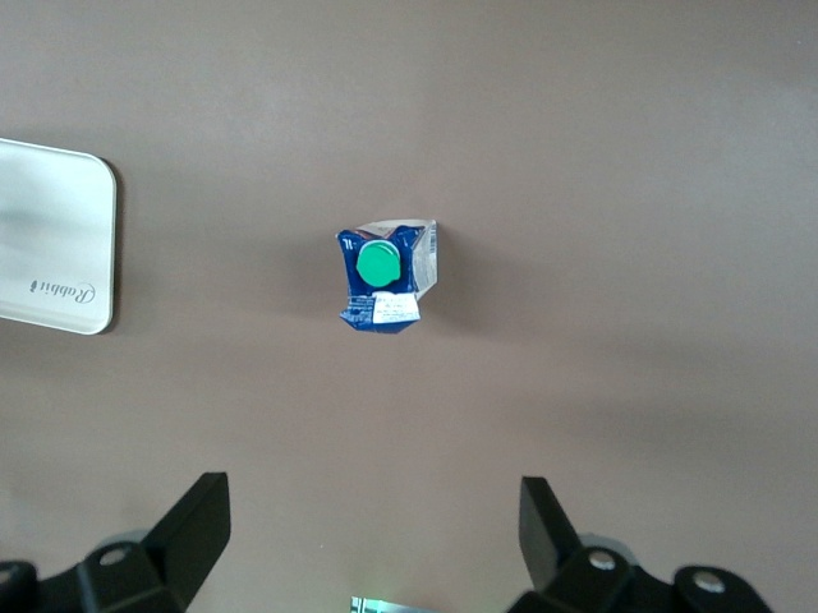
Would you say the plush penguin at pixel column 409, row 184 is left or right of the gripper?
not in the image

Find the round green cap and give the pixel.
column 377, row 262

